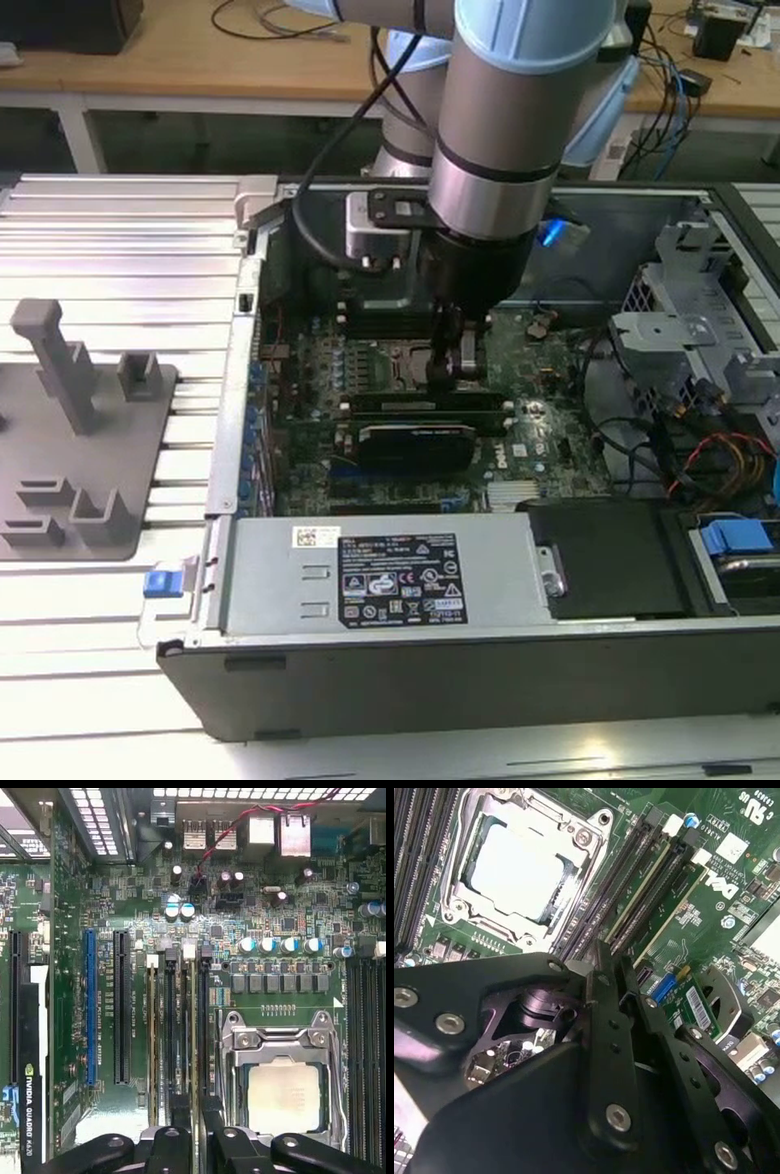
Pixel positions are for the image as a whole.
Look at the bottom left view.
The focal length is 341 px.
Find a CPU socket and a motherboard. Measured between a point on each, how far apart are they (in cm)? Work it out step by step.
CPU socket: pixel (284, 1095), depth ≈ 20.1 cm
Motherboard: pixel (157, 899), depth ≈ 20.9 cm
Offset in the image plane ≈ 14.0 cm
Depth offset = 20.9 - 20.1 = 0.8 cm
Straight-line distance = sqrt(offset in the image plane^2 + depth offset^2) = sqrt(14.0^2 + 0.8^2) = 14.0 cm
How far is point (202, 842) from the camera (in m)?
0.20
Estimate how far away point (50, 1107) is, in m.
0.13
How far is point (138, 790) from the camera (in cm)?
16.4
